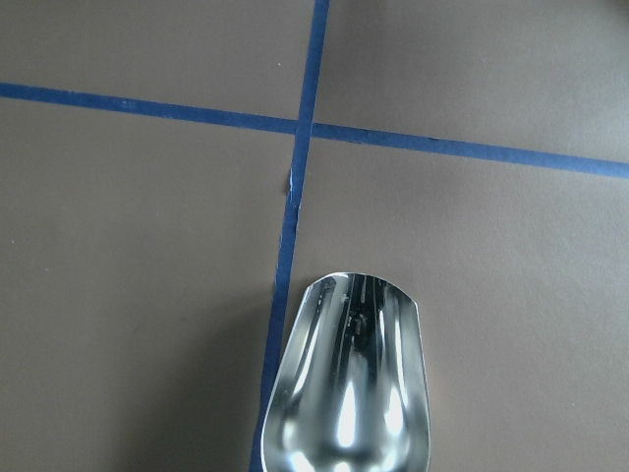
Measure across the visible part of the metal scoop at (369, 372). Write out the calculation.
True span ≈ 9.3 cm
Edges: (277, 372), (425, 372)
Span in pixels = 425 − 277 = 148 px
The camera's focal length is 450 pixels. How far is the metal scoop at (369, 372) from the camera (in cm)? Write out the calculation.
Depth = focal length × true span ÷ span in pixels = 450 × 9.3 ÷ 148 = 28.3 cm
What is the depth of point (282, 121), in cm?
30.8
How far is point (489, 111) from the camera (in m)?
0.308
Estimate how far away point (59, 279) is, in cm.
30.4
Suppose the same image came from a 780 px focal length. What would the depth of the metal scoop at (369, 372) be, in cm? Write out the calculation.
Depth = focal length × true span ÷ span in pixels = 780 × 9.3 ÷ 148 = 49.0 cm
